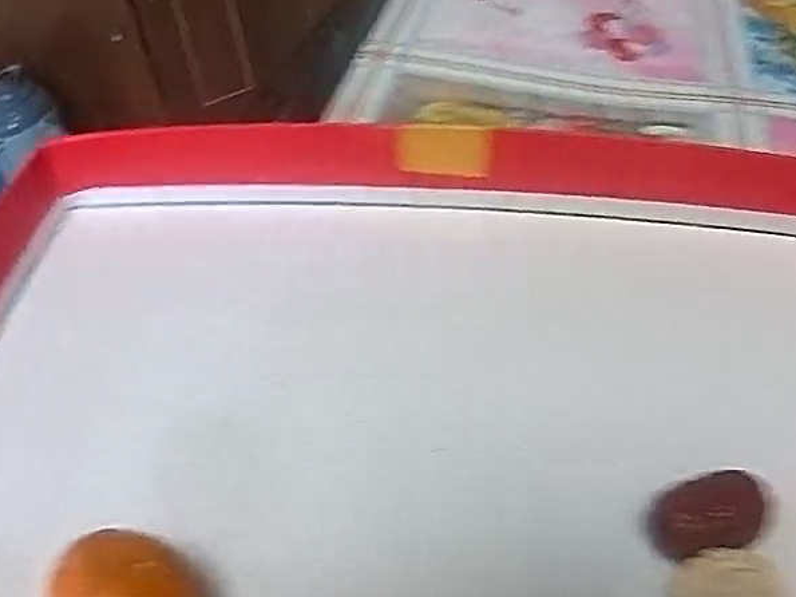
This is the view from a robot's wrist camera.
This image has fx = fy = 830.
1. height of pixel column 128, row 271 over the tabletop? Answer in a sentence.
Relative to the tabletop, the height of pixel column 128, row 271 is 0.015 m.
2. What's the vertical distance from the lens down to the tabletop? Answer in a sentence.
The camera is 0.170 m above the tabletop.
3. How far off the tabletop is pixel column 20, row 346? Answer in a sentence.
Relative to the tabletop, the height of pixel column 20, row 346 is 0.016 m.
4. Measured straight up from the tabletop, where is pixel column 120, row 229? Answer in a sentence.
Relative to the tabletop, the height of pixel column 120, row 229 is 0.016 m.
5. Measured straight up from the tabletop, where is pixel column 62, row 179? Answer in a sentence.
Measured up from the tabletop, pixel column 62, row 179 is at 0.028 m.
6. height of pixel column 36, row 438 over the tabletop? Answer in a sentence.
Relative to the tabletop, the height of pixel column 36, row 438 is 0.015 m.
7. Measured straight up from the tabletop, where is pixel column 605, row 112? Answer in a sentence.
Relative to the tabletop, the height of pixel column 605, row 112 is 0.000 m.
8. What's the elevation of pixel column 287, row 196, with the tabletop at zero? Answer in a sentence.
Pixel column 287, row 196 is 0.016 m above the tabletop.
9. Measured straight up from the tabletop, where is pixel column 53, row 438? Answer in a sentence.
Relative to the tabletop, the height of pixel column 53, row 438 is 0.015 m.
